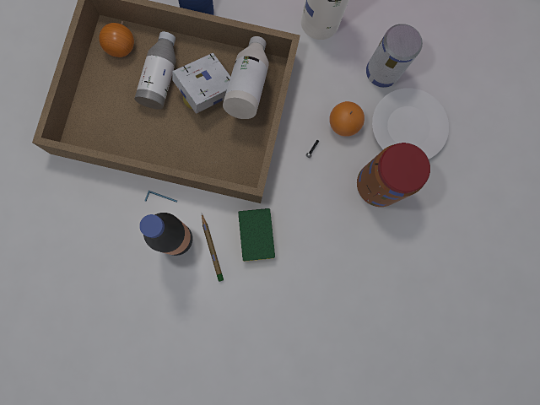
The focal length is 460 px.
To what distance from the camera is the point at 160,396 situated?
0.788 metres

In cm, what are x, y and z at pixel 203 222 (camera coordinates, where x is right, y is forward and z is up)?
(-12.0, 82.9, -3.6)

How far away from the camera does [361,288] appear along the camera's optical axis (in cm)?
83.6

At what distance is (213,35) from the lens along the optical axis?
34.12 inches

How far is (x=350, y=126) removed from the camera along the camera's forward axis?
0.828 metres

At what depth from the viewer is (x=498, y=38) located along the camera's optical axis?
3.042 feet

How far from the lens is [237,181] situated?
0.850 metres

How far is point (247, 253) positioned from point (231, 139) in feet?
0.711

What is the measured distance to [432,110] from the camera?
34.84 inches

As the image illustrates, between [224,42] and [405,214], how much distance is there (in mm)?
474

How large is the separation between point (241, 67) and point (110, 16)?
1.024 ft

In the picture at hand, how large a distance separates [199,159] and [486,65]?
1.929 ft

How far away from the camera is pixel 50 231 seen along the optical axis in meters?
0.820

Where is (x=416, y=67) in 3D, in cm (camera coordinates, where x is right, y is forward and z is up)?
(28.4, 90.8, 26.3)

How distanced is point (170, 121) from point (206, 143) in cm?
8.1

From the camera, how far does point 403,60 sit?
2.563ft

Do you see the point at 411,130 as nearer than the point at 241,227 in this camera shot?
No

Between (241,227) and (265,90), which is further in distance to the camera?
(265,90)

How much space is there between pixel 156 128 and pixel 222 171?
0.487 ft

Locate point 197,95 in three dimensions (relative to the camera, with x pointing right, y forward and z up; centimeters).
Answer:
(-12.7, 79.5, 18.5)
